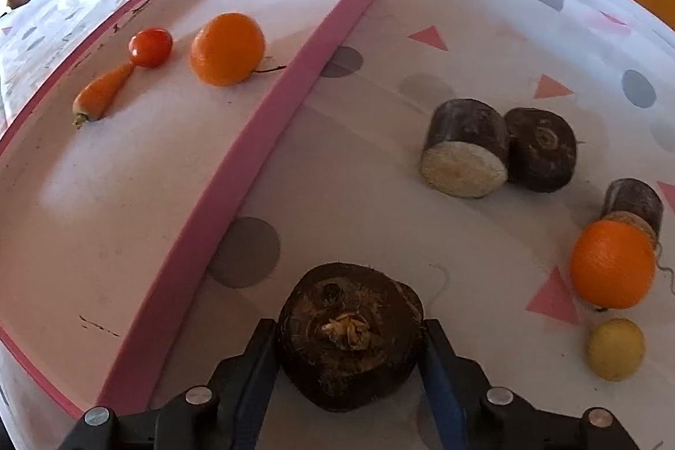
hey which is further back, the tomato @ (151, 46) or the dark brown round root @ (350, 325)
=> tomato
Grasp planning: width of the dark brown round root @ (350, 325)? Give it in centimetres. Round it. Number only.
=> 4
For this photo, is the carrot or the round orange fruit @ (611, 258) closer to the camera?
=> round orange fruit
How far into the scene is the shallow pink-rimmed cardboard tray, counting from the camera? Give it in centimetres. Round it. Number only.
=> 14
